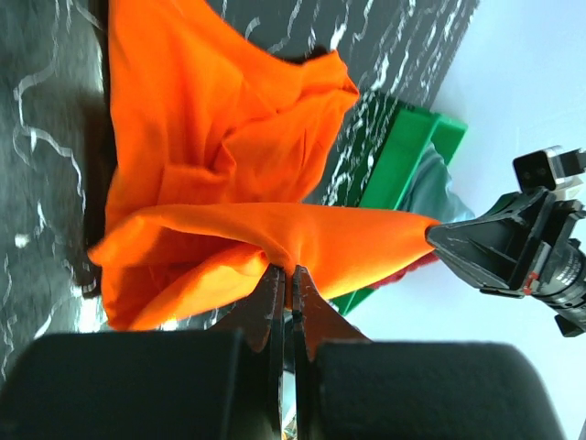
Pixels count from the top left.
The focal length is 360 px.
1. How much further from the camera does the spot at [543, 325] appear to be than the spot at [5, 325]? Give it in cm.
Around 46.1cm.
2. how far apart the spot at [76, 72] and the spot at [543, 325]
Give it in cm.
Around 80.9cm.
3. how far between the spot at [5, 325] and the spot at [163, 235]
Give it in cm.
Around 10.5cm.
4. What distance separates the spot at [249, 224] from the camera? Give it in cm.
Around 16.0cm.
